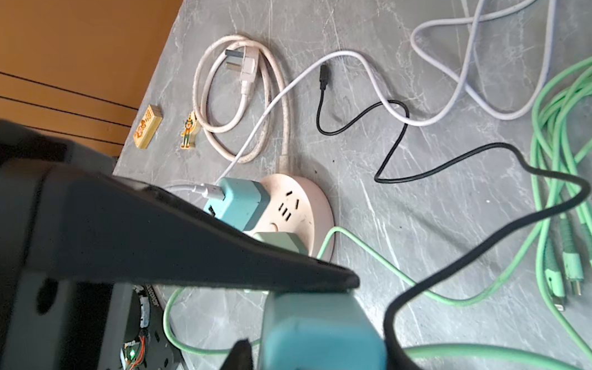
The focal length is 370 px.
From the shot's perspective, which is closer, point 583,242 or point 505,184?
point 583,242

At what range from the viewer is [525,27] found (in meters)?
0.24

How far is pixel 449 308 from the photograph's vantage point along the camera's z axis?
26.3cm

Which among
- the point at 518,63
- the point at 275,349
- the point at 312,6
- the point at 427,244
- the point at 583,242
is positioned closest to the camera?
the point at 275,349

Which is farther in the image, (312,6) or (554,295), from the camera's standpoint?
(312,6)

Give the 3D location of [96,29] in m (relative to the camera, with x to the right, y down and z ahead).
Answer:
(-0.311, -0.231, 0.582)

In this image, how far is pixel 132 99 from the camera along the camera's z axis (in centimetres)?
68.3

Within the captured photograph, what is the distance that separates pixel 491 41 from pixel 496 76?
26mm

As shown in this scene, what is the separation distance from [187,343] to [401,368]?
43.0 centimetres

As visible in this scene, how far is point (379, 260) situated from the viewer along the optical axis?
302 millimetres

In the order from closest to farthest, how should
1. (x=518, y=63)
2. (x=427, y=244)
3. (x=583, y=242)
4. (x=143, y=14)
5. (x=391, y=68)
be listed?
1. (x=583, y=242)
2. (x=518, y=63)
3. (x=427, y=244)
4. (x=391, y=68)
5. (x=143, y=14)

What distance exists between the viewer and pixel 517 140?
9.41 inches

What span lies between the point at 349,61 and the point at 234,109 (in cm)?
16.9

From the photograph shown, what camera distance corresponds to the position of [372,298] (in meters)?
0.30

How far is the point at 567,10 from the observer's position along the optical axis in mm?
223

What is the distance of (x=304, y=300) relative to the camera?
9.5 centimetres

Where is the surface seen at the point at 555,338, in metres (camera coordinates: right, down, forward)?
(0.151, 0.082, 0.221)

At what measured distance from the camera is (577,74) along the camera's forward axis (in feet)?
0.71

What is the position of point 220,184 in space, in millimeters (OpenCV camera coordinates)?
(-65, -2, 330)

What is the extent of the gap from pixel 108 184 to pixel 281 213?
0.26 m

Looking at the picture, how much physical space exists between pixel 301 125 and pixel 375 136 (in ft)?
0.29

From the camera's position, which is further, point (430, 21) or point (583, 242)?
point (430, 21)

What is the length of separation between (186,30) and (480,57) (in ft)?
1.44
